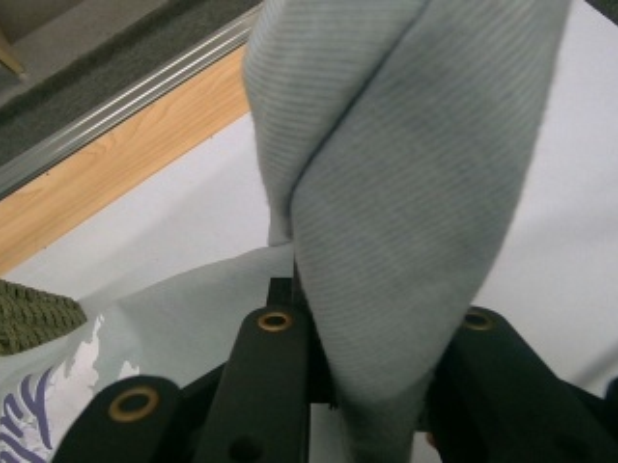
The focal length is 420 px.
- Which is closest to the camera between the point at (x=224, y=236) and the grey shirt @ (x=398, y=193)?
= grey shirt @ (x=398, y=193)
- Which of the two, the point at (x=217, y=29) or the point at (x=582, y=91), is further from the camera?
= point at (x=217, y=29)
- Checking: how far is the point at (x=60, y=54) from my camera right now, in metres? Just the number.
= 1.248
